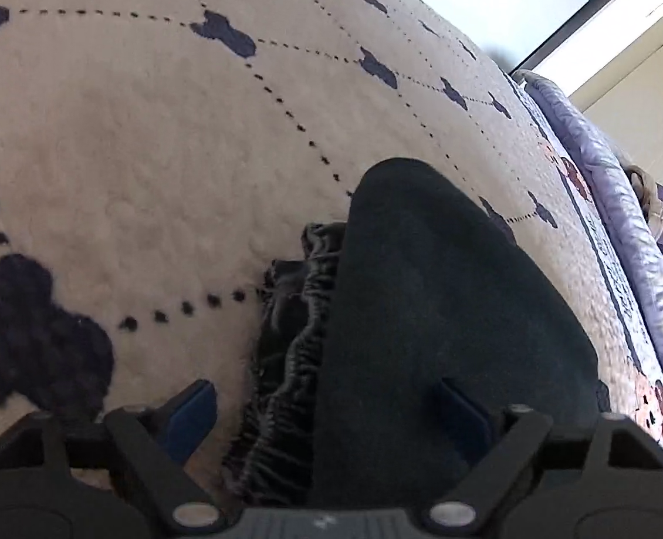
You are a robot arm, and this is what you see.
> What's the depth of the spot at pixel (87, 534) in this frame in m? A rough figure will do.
About 0.05 m from the camera.
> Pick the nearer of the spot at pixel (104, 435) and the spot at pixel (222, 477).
Pretty sure it's the spot at pixel (104, 435).
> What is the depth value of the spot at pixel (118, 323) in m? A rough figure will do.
Maybe 0.15 m.
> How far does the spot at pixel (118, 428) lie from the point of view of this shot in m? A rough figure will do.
The spot at pixel (118, 428) sits about 0.08 m away.
